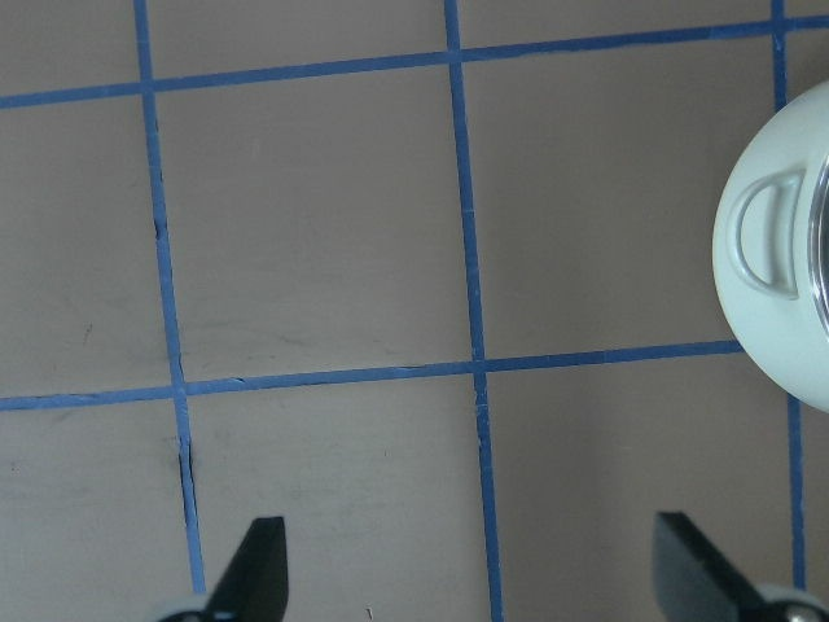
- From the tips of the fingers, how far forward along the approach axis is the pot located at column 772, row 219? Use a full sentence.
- To be level with the pot located at column 772, row 219, the gripper must still advance 19.5 centimetres.
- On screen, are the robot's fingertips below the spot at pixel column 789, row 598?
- No.
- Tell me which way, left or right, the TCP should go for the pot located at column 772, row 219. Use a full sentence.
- To grasp the pot located at column 772, row 219, the jaws have to slide right.
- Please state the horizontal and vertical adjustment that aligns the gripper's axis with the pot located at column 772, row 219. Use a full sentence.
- The in-plane displacement from the gripper axis to the pot located at column 772, row 219 amounts to 19.2 centimetres right and 9.1 centimetres up.
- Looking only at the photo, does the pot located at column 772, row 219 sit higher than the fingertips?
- Yes.
